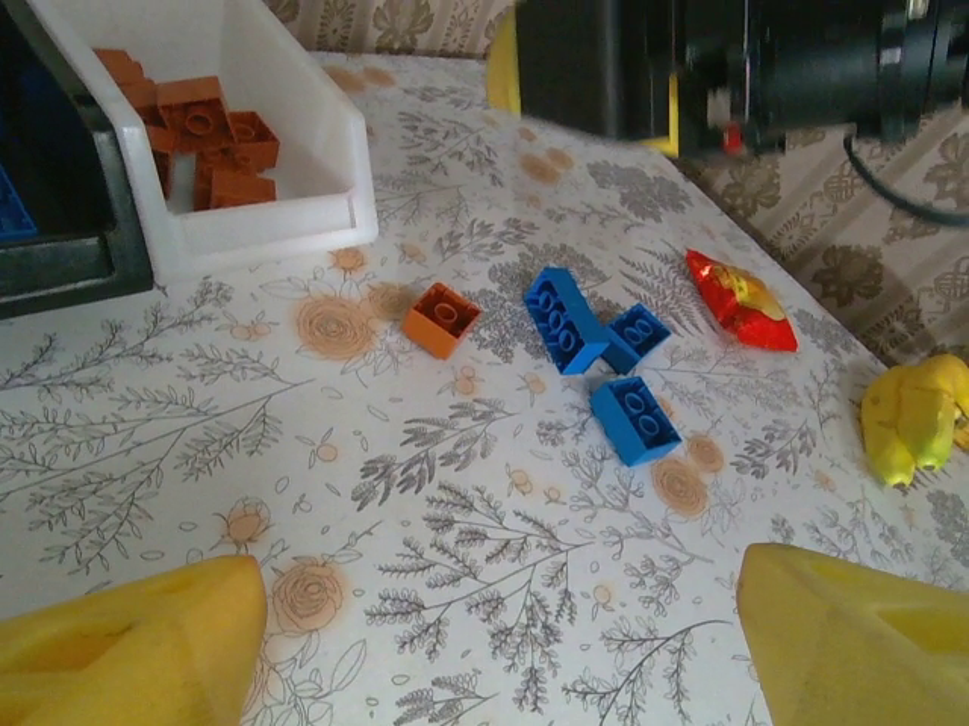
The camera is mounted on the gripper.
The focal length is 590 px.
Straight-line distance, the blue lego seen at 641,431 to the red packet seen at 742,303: twenty centimetres.
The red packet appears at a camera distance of forty-seven centimetres.
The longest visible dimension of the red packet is eleven centimetres.
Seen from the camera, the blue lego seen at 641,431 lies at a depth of thirty-four centimetres.
